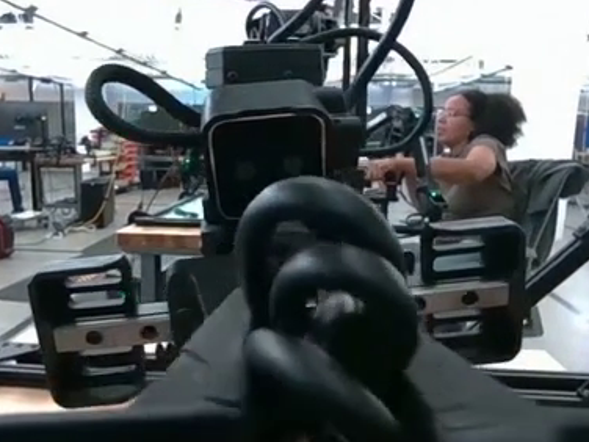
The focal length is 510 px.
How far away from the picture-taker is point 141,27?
16.235 feet

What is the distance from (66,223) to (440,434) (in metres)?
5.626

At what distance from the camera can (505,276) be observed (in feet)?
0.606

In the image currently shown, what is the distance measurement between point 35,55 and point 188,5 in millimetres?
1611

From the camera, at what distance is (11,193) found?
5038 millimetres

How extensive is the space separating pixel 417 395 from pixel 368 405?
0.034 feet

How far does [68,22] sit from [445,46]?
360.9 centimetres

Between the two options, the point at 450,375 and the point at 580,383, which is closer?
the point at 450,375

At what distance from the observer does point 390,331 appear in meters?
0.078

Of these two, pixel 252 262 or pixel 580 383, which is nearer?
pixel 252 262

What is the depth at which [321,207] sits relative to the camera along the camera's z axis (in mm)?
83

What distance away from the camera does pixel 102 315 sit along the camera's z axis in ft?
0.627

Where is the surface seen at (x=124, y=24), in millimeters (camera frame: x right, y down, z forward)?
(-1679, -1936, 4932)

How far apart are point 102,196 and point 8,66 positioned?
5.138ft

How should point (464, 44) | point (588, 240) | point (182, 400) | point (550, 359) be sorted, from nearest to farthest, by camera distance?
1. point (182, 400)
2. point (588, 240)
3. point (550, 359)
4. point (464, 44)

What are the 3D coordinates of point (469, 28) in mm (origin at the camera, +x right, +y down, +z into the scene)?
(1555, -1715, 4628)

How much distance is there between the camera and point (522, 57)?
458.1 centimetres

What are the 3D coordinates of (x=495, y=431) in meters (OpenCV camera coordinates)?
(0.024, 0.025, 0.061)

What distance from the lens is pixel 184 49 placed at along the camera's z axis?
499.7 cm

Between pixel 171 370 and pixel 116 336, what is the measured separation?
0.434 feet

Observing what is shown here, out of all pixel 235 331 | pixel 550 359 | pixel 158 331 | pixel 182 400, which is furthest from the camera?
pixel 550 359

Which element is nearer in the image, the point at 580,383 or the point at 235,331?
the point at 235,331

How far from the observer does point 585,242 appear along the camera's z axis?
0.542 metres
